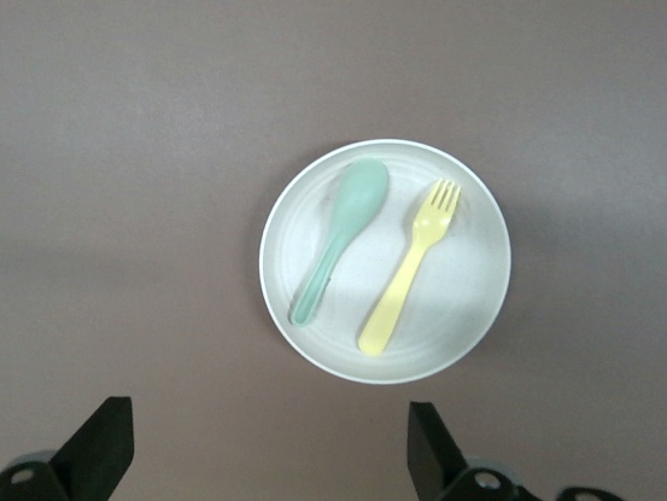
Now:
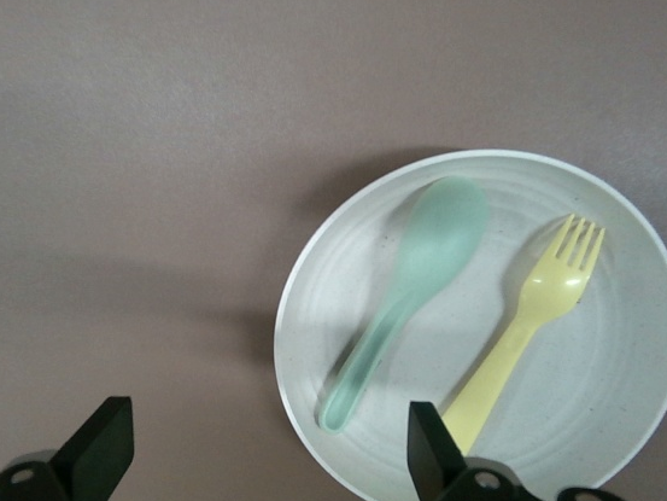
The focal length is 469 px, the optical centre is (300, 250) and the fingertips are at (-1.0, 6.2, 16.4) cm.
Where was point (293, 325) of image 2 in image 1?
[271, 256]
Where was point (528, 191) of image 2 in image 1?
[413, 165]
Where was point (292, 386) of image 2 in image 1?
[272, 296]
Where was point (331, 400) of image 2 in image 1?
[298, 306]
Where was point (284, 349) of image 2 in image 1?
[267, 273]
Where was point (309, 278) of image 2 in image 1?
[280, 225]
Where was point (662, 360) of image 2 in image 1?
[501, 268]
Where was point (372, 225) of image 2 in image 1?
[318, 190]
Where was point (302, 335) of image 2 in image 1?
[277, 263]
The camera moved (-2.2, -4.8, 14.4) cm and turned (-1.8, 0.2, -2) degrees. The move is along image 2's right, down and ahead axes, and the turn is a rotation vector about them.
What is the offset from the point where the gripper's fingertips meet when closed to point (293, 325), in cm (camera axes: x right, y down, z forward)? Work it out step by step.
Same point in image 1: (271, 256)
Lens distortion: small
Corrected for the turn = (271, 256) rotated by (1.8, -0.2, 2) degrees = (269, 240)
Parallax in y = 240 - 325 = -85 px
Pixels from centre = 240 - 250 = -10 px
Depth = (focal length * move down - pixels from centre * move ahead) / parallax = (469 * (-4.8) - (-10) * 14.4) / (-85) = (-2251.2 - (-144)) / (-85) = -2107.2 / (-85) = 24.8 cm
Right of the camera = (x - centre x) * depth / focal length = (293 - 300) * 24.8 / 469 = -0.4 cm
Down from the camera = (y - centre y) * depth / focal length = (325 - 250) * 24.8 / 469 = 4.0 cm
From the fingertips = (right, down, depth) - fingertips = (-0.4, 4.0, 24.8) - (-1.0, 6.2, 16.4) = (0.6, -2.2, 8.4) cm
If I closed now, would that point be between the fingertips? no
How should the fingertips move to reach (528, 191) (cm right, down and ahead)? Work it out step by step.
Same point in image 1: (413, 165)
Lens distortion: small
Corrected for the turn = (413, 165) rotated by (1.8, -0.2, 2) degrees = (415, 154)
Parallax in x = 415 - 528 = -113 px
Pixels from centre = 415 - 300 = 115 px
Depth = (focal length * move right - pixels from centre * move ahead) / parallax = (469 * (-2.2) - 115 * 14.4) / (-113) = (-1031.8 - 1656) / (-113) = -2687.8 / (-113) = 23.8 cm
Right of the camera = (x - centre x) * depth / focal length = (528 - 300) * 23.8 / 469 = 11.6 cm
Down from the camera = (y - centre y) * depth / focal length = (191 - 250) * 23.8 / 469 = -3.0 cm
From the fingertips = (right, down, depth) - fingertips = (11.6, -3.0, 23.8) - (-1.0, 6.2, 16.4) = (12.6, -9.2, 7.4) cm
If I closed now, would that point be between the fingertips? no
